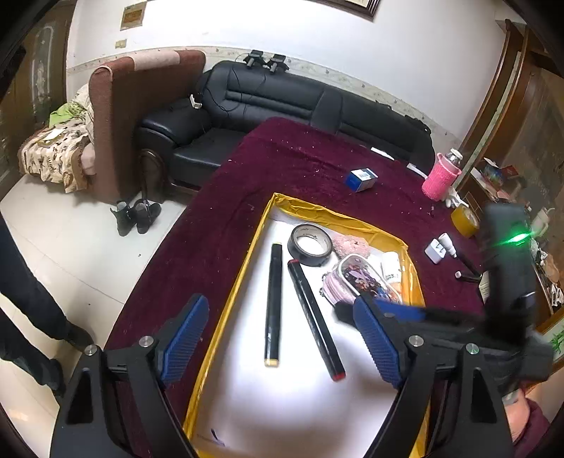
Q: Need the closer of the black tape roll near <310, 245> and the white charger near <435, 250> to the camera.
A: The black tape roll
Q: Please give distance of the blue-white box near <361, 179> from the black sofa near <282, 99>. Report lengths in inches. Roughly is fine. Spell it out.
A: Forty-five inches
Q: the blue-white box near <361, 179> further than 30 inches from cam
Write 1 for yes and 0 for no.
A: 0
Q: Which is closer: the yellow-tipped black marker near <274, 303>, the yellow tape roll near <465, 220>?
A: The yellow-tipped black marker
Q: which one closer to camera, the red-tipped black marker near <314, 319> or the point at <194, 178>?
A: The red-tipped black marker near <314, 319>
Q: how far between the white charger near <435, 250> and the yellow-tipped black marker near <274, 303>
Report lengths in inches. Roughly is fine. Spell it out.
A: Thirteen inches
